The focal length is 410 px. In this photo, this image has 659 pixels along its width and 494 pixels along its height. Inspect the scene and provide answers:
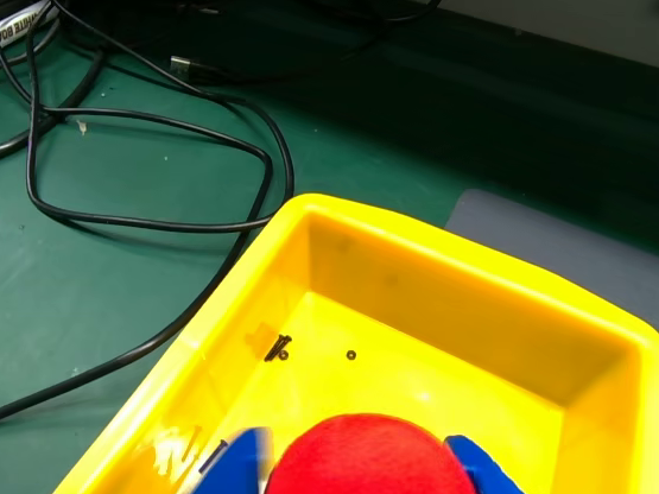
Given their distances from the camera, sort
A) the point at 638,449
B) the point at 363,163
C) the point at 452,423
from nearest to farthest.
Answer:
1. the point at 638,449
2. the point at 452,423
3. the point at 363,163

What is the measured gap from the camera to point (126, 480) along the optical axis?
0.147m

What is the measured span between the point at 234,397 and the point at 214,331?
5.9 centimetres

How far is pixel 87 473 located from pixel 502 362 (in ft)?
0.627

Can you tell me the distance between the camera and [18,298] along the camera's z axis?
0.255 meters

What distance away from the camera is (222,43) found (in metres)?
0.438

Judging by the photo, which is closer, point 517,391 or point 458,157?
point 517,391

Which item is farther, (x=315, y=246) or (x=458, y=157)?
(x=458, y=157)

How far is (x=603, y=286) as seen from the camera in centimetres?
26.7

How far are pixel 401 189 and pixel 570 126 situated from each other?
17.3 cm

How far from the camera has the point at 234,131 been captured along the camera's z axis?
355 mm

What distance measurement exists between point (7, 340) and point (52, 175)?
0.141 metres

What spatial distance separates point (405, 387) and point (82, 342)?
0.614ft

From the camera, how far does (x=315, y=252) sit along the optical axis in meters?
0.230

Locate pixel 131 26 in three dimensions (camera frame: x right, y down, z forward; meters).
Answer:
(-0.221, -0.245, 0.452)

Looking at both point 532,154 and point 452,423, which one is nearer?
point 452,423

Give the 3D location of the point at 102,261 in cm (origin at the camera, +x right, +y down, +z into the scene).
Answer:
(-15.2, 1.0, 27.3)

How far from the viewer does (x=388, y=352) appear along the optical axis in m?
0.236

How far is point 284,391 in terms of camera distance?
221mm

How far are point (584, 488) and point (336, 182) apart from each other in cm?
23.3

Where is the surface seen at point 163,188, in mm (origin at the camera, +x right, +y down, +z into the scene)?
(-127, -45, 313)

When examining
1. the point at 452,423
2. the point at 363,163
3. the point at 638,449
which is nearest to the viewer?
the point at 638,449

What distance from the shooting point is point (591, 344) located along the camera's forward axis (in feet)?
0.608
